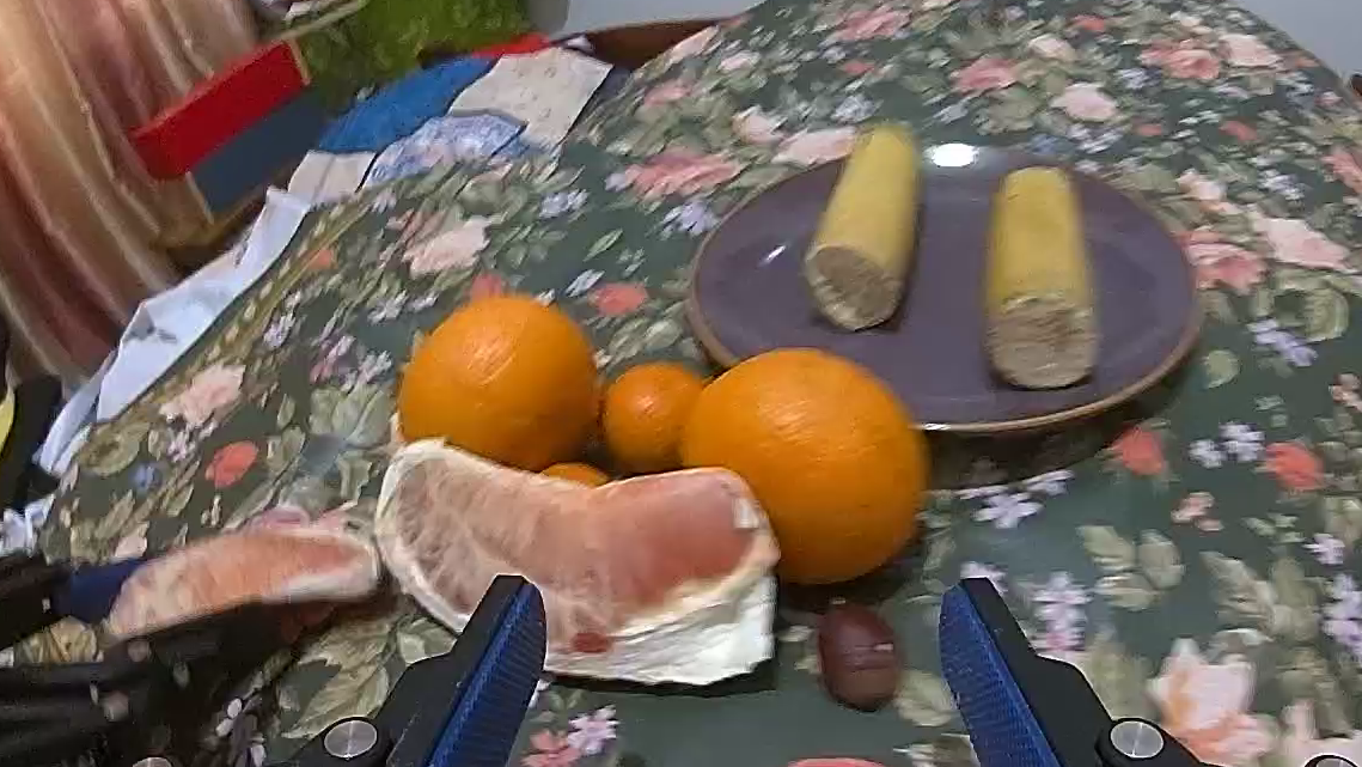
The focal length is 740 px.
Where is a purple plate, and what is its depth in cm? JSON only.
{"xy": [946, 320], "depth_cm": 26.1}
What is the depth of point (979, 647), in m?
0.093
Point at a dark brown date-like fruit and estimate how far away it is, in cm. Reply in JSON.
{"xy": [859, 655], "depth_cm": 16.8}
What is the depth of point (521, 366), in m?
0.205
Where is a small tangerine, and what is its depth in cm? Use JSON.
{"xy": [649, 415], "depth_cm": 22.2}
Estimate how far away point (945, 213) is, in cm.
30.5
